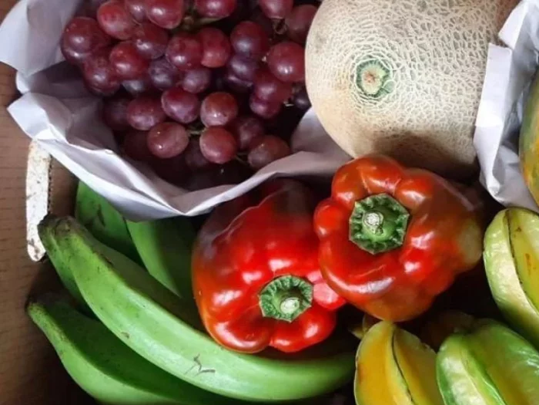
Question: Check whether the green banana at pixel (179,335) measures more than 7.6 centimeters from side to side.
Answer: no

Question: How far into the scene is the bell pepper stem at pixel (378,223), counting from the camera in centimeters?
Answer: 57.5 centimeters

Question: How much distance separates the camera from the red bell pepper at pixel (264,274) in centimeters?
Answer: 60.2 centimeters

Question: gripper aperture needed for the red bell pepper at pixel (264,274) in centimeters?
Answer: 8.0 centimeters

Question: Quick one: depth of the green banana at pixel (179,335) in centimeters?
Answer: 59.8 centimeters

Question: 7 centimeters of clearance, enough for the bell pepper stem at pixel (378,223)?
Answer: yes

Question: 1 centimeter wide hole, the red grape at pixel (83,37) pass or not
Answer: no

